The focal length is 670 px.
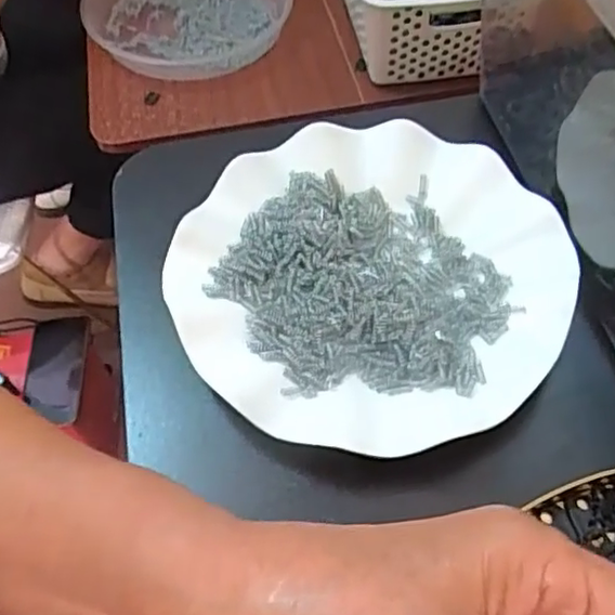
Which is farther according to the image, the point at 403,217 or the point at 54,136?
the point at 54,136

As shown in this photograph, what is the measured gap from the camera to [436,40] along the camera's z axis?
0.686 m

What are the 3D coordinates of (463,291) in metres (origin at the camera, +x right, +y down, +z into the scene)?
(0.076, -0.008, 0.321)

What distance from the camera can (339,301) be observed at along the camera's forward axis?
0.310m

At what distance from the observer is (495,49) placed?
392 millimetres

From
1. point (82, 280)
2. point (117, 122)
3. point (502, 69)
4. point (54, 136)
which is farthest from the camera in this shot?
point (82, 280)

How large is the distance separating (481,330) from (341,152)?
0.405 feet

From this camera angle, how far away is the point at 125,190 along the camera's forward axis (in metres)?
0.382

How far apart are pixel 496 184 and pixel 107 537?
0.248 m

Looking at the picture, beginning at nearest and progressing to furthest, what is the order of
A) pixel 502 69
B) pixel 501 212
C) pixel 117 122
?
1. pixel 501 212
2. pixel 502 69
3. pixel 117 122

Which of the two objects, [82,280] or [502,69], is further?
[82,280]

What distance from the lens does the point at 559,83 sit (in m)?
0.376

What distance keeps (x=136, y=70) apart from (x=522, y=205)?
557 millimetres

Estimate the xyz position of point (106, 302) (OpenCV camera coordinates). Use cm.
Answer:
(-32.9, -0.9, 114.4)

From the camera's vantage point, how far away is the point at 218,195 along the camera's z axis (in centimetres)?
34.6

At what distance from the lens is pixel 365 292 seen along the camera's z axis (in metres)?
0.309

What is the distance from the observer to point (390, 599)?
0.162 m

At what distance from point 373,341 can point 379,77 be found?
20.24 inches

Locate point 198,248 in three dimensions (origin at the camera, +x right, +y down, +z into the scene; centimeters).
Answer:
(-5.2, -2.9, 33.0)

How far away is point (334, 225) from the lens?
0.331m

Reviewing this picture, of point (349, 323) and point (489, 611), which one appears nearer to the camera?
point (489, 611)

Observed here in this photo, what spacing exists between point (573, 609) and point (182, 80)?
2.290ft

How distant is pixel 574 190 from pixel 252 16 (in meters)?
0.581
